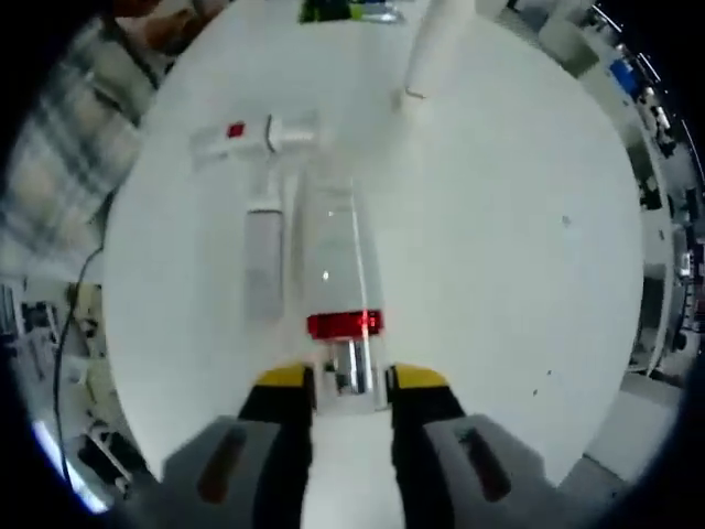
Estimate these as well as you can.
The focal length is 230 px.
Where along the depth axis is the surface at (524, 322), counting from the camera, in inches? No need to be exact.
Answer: 8 inches
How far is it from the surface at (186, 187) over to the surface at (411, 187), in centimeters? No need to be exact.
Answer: 21 centimeters
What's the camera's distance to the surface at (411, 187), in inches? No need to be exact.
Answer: 7 inches
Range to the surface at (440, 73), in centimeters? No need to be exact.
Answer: 19 centimeters
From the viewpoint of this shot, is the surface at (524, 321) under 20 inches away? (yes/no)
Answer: yes
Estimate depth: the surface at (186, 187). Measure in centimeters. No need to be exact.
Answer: 17 centimeters
